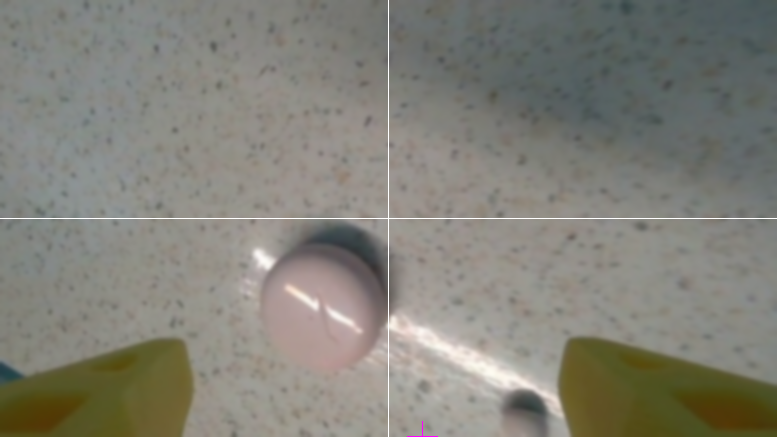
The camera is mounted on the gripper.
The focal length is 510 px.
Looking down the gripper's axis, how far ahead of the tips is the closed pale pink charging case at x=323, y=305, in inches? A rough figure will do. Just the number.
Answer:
3
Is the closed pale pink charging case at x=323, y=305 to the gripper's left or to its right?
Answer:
left
